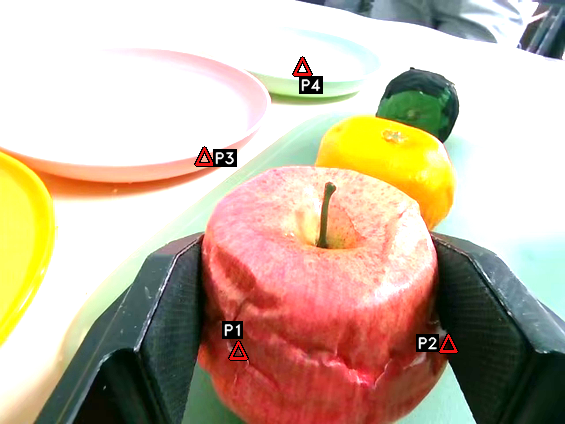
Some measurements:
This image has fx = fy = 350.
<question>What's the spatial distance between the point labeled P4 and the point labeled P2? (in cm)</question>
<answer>37.7 centimeters.</answer>
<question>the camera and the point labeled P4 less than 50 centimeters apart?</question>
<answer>Yes.</answer>
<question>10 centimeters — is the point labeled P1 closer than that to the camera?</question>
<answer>Yes.</answer>
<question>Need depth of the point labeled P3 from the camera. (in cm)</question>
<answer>20.1 centimeters.</answer>
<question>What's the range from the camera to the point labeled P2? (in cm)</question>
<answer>8.1 centimeters.</answer>
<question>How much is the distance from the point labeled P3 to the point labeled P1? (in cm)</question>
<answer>14.3 centimeters.</answer>
